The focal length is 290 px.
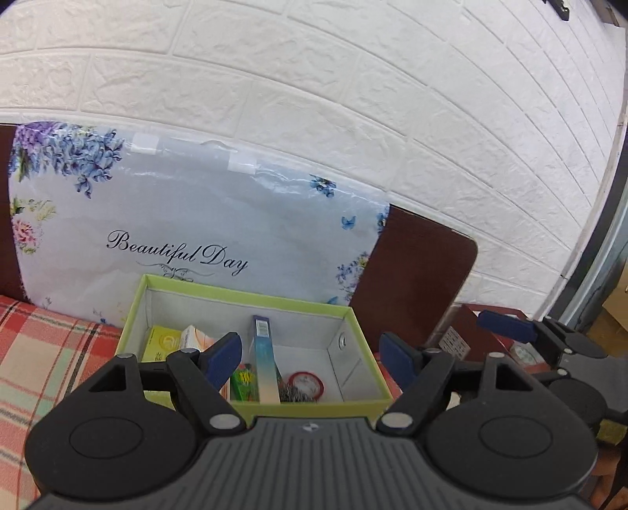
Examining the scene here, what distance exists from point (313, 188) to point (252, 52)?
0.168 m

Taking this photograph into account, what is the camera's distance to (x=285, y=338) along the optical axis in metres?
0.404

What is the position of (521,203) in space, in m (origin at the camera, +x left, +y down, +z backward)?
(-0.399, -0.119, -0.437)

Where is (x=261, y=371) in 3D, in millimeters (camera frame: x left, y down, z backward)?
(53, 113, -295)

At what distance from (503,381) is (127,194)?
336 mm

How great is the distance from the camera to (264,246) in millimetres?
333

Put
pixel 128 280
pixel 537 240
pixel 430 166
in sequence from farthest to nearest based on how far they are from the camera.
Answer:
pixel 537 240
pixel 430 166
pixel 128 280

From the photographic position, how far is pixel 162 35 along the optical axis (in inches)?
7.91

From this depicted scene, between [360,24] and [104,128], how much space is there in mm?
301

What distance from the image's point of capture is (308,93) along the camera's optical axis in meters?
0.277

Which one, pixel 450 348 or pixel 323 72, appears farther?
pixel 450 348

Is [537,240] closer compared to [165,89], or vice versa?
[165,89]

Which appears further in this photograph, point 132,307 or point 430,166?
point 430,166

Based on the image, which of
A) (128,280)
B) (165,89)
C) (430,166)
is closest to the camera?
(165,89)

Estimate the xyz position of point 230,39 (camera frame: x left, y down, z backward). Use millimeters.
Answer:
(82, -233, -225)

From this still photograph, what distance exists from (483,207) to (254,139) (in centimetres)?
37.4

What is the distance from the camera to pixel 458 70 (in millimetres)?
288

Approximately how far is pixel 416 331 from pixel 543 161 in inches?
16.47

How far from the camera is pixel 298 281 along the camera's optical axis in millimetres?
370

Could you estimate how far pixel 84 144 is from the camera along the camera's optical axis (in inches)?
8.55

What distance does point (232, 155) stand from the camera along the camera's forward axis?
0.914 ft

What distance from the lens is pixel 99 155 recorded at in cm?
22.8

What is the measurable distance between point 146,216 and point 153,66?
0.166m
